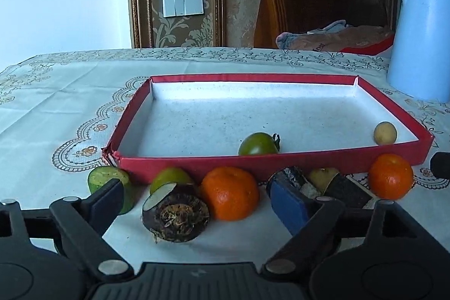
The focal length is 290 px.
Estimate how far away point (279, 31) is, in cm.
123.2
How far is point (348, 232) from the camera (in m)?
0.09
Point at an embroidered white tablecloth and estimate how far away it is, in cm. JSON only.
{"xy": [10, 135], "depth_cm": 31.5}
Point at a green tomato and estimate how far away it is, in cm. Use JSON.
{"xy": [258, 144], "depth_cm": 23.9}
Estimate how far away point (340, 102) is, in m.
0.38
